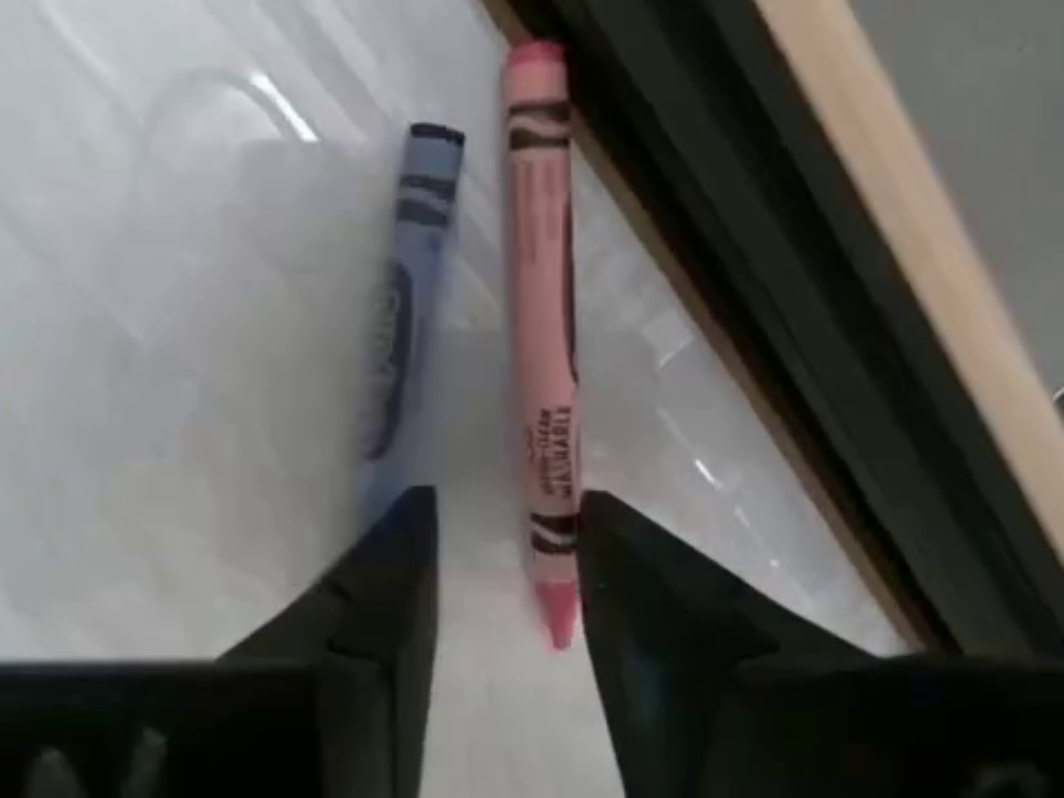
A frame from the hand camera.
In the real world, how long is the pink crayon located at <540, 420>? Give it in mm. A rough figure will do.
86

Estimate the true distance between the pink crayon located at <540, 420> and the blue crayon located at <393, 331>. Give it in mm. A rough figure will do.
24

